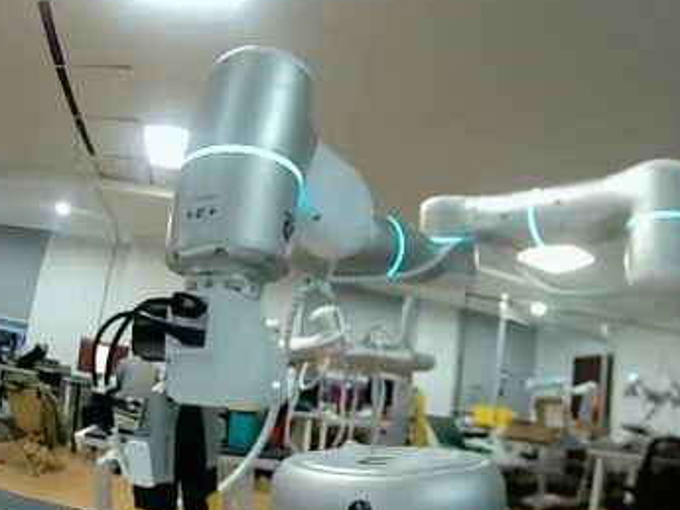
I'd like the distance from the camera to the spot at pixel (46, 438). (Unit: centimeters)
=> 250.9 centimeters
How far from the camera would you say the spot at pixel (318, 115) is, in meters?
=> 2.603 meters
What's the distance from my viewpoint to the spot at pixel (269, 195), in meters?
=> 0.288 meters
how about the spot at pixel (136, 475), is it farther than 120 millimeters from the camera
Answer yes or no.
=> yes
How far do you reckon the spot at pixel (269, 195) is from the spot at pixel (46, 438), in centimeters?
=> 350.6 centimeters
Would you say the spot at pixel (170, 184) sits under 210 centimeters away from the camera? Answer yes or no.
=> no
